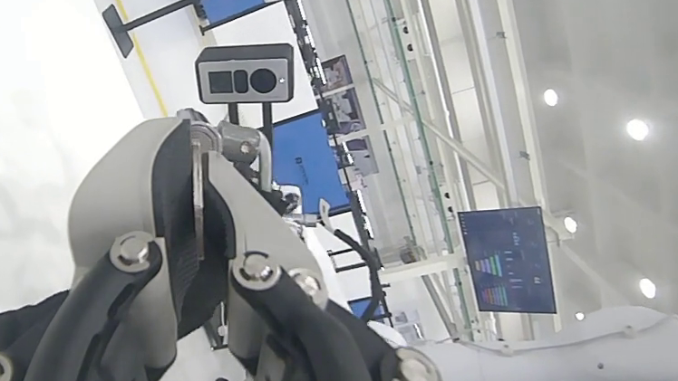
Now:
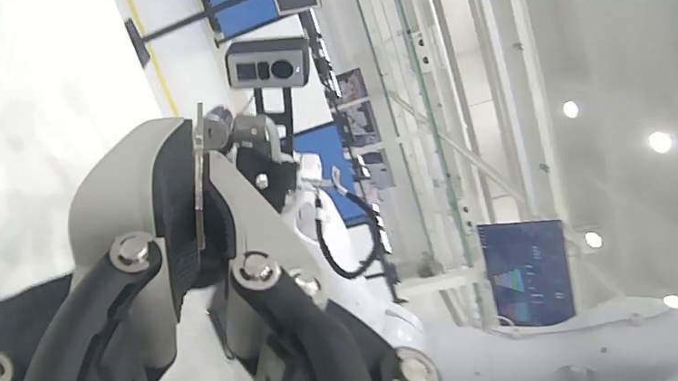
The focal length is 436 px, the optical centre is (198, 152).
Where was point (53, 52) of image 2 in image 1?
[21, 50]
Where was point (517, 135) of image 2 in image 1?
[498, 123]
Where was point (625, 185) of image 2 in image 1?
[604, 173]
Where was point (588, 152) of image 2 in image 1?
[568, 140]
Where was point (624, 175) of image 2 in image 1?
[603, 162]
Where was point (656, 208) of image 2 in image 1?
[633, 195]
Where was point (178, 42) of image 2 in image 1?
[162, 29]
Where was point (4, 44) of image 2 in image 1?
out of view
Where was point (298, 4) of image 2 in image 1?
out of view
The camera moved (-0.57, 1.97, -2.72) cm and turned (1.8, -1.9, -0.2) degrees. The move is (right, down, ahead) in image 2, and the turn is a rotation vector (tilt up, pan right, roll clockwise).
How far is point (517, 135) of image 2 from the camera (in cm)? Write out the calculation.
In image 1: (498, 123)
Lens distortion: too large to triangulate
Depth ≈ 478.8 cm
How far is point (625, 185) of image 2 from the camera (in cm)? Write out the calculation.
In image 1: (604, 173)
Lens distortion: too large to triangulate
Depth ≈ 413.4 cm
